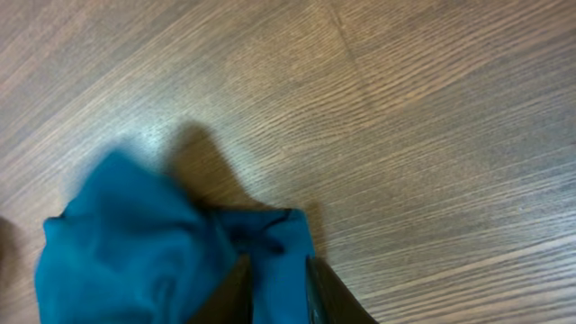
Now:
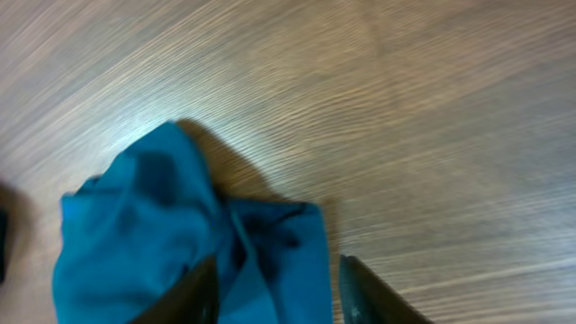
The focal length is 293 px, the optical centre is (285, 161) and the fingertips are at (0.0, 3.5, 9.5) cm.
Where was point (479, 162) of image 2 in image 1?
[453, 156]
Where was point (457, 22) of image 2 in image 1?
[419, 22]
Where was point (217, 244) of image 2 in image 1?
[202, 257]
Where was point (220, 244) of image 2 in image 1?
[205, 257]
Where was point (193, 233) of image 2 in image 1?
[177, 250]
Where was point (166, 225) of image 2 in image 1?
[148, 244]
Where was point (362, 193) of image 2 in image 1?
[344, 195]
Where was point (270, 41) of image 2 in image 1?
[243, 52]
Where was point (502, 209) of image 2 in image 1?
[478, 199]
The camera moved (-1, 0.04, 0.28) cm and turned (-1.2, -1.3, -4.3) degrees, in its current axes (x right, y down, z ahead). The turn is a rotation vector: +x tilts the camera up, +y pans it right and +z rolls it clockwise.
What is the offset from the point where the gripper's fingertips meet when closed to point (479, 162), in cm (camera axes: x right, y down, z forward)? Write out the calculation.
In image 1: (453, 156)
Lens distortion: small
Corrected for the turn = (453, 156) rotated by (1.2, 1.3, 4.3) degrees = (462, 163)
Disparity in x = 462 - 479 = -17 px
Pixels from centre = 462 - 285 = 177 px
Depth = (focal length * move right - pixels from centre * move ahead) / disparity = (293 * (-1) - 177 * 0.28) / (-17) = (-293 - 49.56) / (-17) = -342.56 / (-17) = 20.2 cm
Right of the camera = (x - centre x) * depth / focal length = (479 - 285) * 20.2 / 293 = 13.4 cm
Down from the camera = (y - centre y) * depth / focal length = (162 - 161) * 20.2 / 293 = 0.1 cm
From the fingertips = (right, down, depth) - fingertips = (13.4, 0.1, 20.2) - (0.0, 3.5, 9.5) = (13.4, -3.4, 10.7) cm
Between the fingers? no
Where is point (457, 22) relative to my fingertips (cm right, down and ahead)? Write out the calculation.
In image 1: (419, 22)
Lens distortion: small
Corrected for the turn = (419, 22) rotated by (1.2, 1.3, 4.3) degrees = (439, 24)
Disparity in x = 439 - 457 = -18 px
Pixels from centre = 439 - 285 = 154 px
Depth = (focal length * move right - pixels from centre * move ahead) / disparity = (293 * (-1) - 154 * 0.28) / (-18) = (-293 - 43.12) / (-18) = -336.12 / (-18) = 18.7 cm
Right of the camera ~ 11.1 cm
Down from the camera ~ -9.0 cm
From the fingertips = (right, down, depth) - fingertips = (11.1, -9.0, 18.7) - (0.0, 3.5, 9.5) = (11.1, -12.5, 9.2) cm
Between the fingers? no
